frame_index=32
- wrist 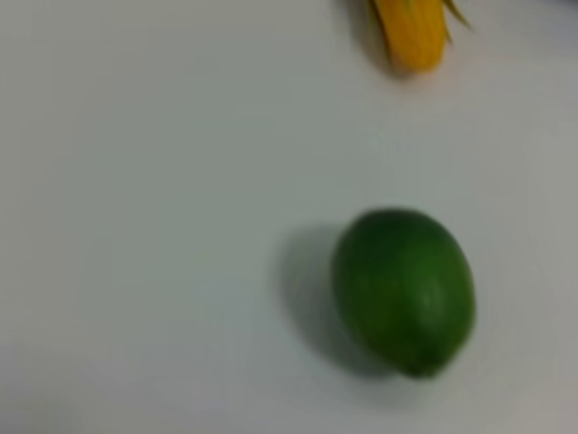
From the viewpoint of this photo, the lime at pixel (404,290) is 343 millimetres away.
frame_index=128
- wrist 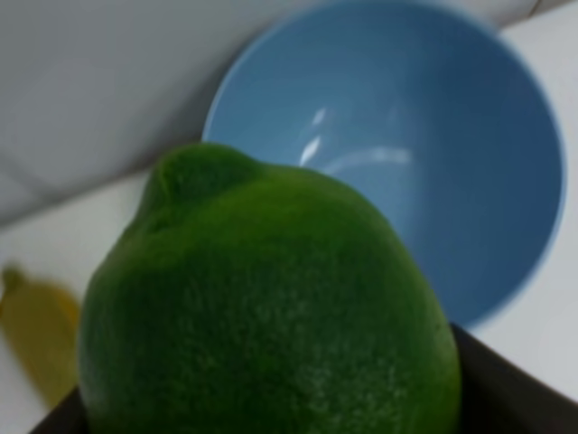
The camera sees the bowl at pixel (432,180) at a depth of 386 millimetres.
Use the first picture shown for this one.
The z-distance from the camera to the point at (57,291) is 418 millimetres.
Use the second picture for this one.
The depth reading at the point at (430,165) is 388 millimetres.
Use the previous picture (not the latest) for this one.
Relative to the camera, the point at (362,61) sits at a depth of 530 millimetres.
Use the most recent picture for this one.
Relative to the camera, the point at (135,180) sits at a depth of 399 millimetres.
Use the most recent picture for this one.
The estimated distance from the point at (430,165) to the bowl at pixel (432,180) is 11 millimetres.
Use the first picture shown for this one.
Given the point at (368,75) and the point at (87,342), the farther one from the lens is the point at (368,75).
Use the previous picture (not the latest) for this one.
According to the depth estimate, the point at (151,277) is 425 millimetres from the camera.
